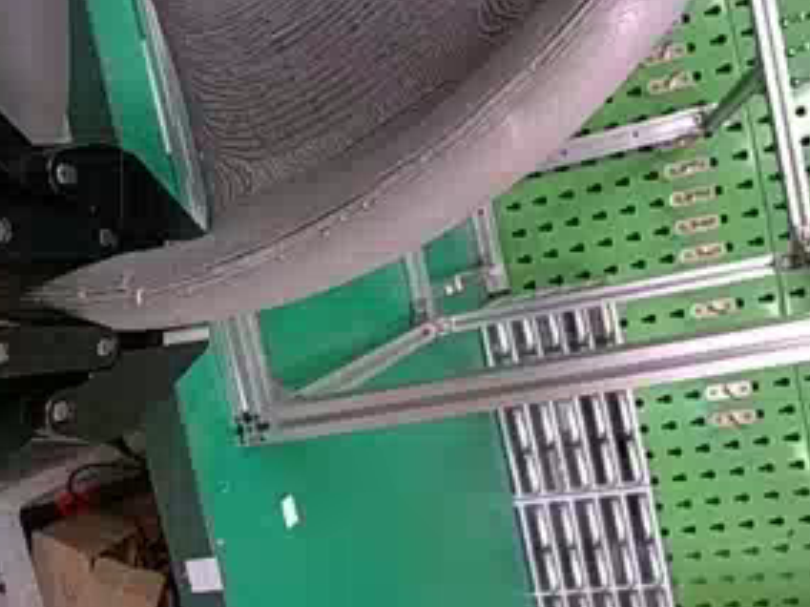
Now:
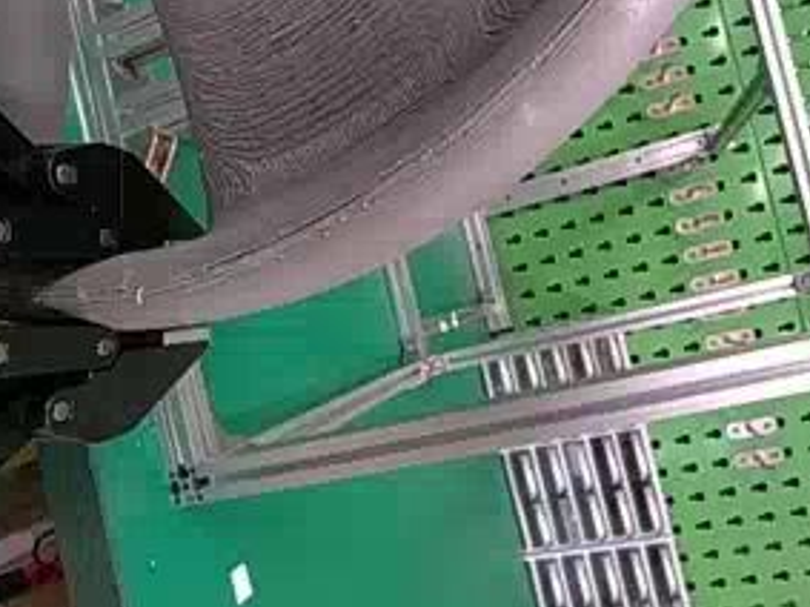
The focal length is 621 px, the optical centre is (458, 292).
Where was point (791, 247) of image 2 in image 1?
[776, 223]
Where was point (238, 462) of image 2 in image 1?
[291, 410]
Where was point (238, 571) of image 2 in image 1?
[287, 500]
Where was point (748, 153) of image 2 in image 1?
[741, 131]
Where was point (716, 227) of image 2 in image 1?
[707, 202]
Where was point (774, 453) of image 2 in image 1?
[747, 415]
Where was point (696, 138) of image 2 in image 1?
[693, 115]
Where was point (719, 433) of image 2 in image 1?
[698, 395]
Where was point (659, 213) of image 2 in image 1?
[654, 186]
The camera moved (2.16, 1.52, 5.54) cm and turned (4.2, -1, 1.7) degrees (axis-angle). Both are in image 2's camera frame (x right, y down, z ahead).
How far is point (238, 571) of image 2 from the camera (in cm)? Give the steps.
In image 1: (287, 500)
Lens distortion: small
Corrected for the turn = (287, 500) rotated by (-4.2, 1, -1.7) degrees = (301, 556)
Parallax in x = 301 - 238 = 63 px
Pixels from centre = 301 - 458 = -157 px
Depth = (focal length * move right - pixels from centre * move ahead) / parallax = (621 * 2.16 - (-157) * 5.54) / 63 = (1341.36 - (-869.78)) / 63 = 2211.14 / 63 = 35.1 cm
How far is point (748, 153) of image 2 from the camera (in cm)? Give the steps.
In image 1: (741, 131)
Lens distortion: small
Corrected for the turn = (741, 131) rotated by (-4.2, 1, -1.7) degrees = (745, 169)
Parallax in y = 169 - 153 = 16 px
Pixels from centre = 169 - 292 = -123 px
Depth = (focal length * move down - pixels from centre * move ahead) / parallax = (621 * 1.52 - (-123) * 5.54) / 16 = (943.92 - (-681.42)) / 16 = 1625.34 / 16 = 101.6 cm
